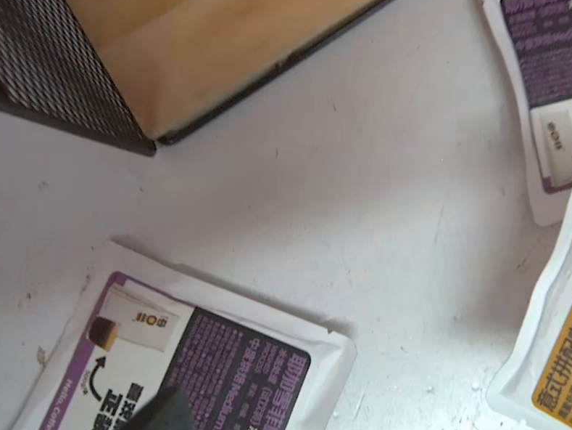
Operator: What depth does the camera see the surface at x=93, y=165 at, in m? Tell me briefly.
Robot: The range from the camera to the surface at x=93, y=165 is 0.255 m.
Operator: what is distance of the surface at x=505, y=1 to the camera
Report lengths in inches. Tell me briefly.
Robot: The estimated depth of the surface at x=505, y=1 from the camera is 8.3 in.
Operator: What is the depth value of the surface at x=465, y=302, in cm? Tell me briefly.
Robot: The camera sees the surface at x=465, y=302 at a depth of 22.6 cm.
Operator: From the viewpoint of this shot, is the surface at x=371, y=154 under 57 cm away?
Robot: Yes.
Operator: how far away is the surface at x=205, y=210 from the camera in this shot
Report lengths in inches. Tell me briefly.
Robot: The distance between the lens and the surface at x=205, y=210 is 9.7 in.
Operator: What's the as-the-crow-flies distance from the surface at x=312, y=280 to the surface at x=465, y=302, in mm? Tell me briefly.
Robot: A string stretched from the surface at x=312, y=280 to the surface at x=465, y=302 would measure 73 mm.
